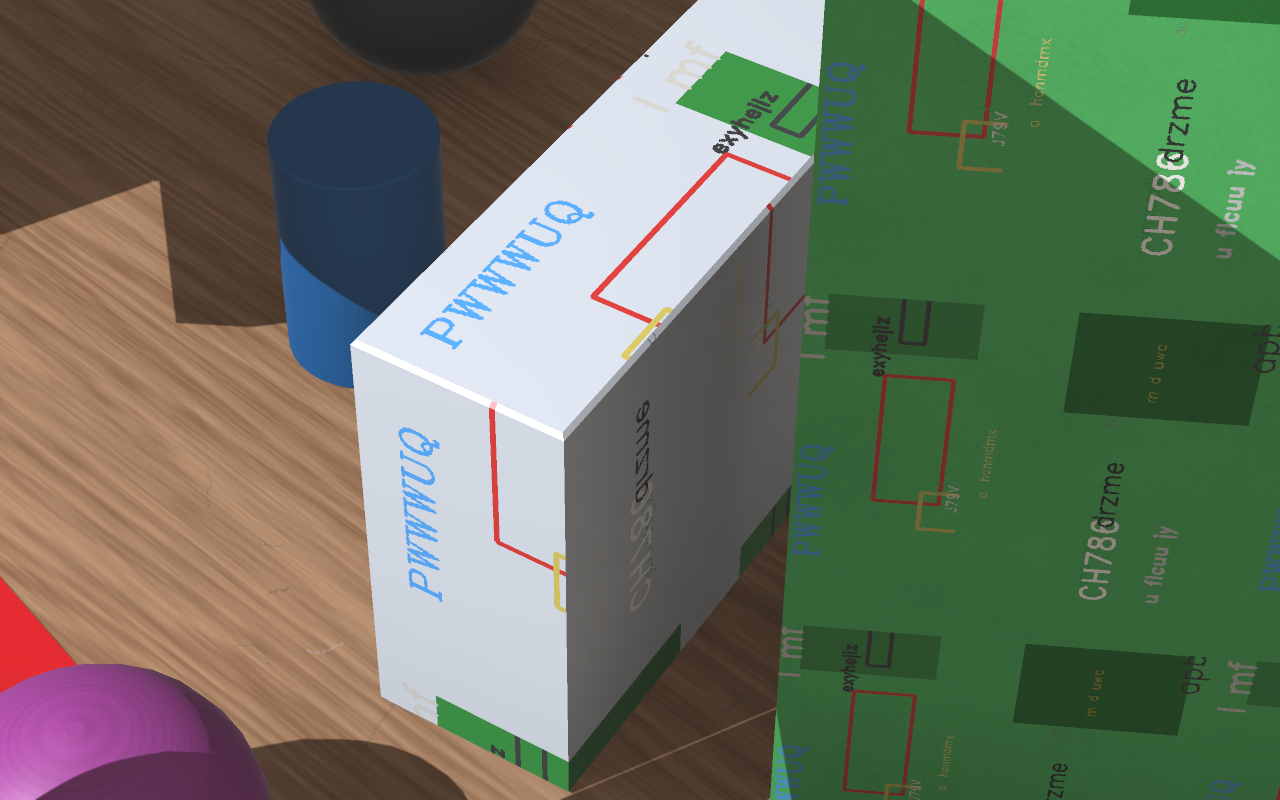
> What's the as-the-crow-flies distance from the box located at 596,396 to the cylinder located at 352,212, in mm? Digits only.
112
> How far into the scene is point 271,128, counting from the camera, in mm? Digits only.
541
> Find the depth of the box located at 596,396. I need it in mm. Digits only.
438
> Let me know the depth of the cylinder located at 352,212. I need it in mm. Digits only.
533
> Figure out whether point 314,109 or point 824,629 is nearer the camera.
point 824,629
> At what distance from the camera does point 814,517 appear, in mm? Digits only.
433
> How far is point 1221,477 located from point 556,638, in mm? Digits only.
115
> What's the camera's distance to point 1221,477, in mm? Digits only.
419
